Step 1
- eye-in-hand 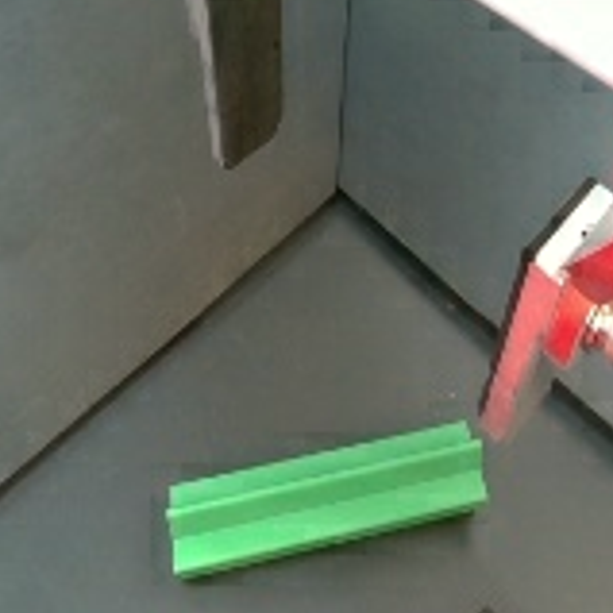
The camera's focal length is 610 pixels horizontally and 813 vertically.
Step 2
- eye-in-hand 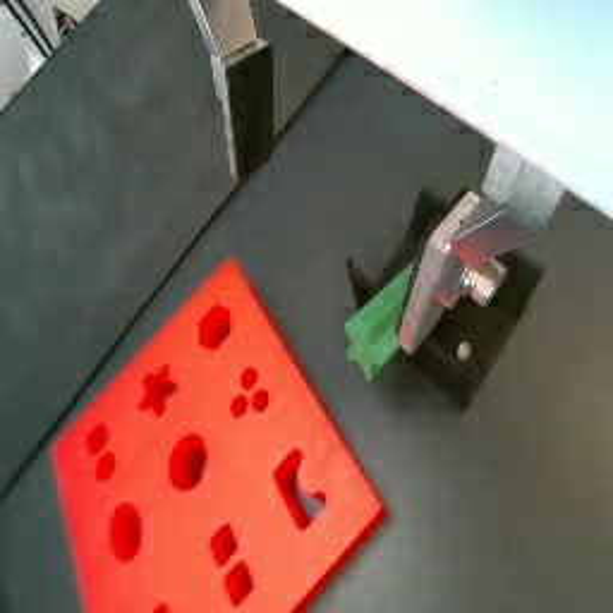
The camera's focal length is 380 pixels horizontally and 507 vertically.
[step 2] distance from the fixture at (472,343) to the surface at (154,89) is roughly 40 centimetres
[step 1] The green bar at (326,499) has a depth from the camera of 28 centimetres.
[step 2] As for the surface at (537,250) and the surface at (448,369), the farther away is the surface at (537,250).
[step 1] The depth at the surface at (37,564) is 30 centimetres.
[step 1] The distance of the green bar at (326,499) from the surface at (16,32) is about 24 centimetres.
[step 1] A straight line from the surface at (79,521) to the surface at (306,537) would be 12 centimetres long.
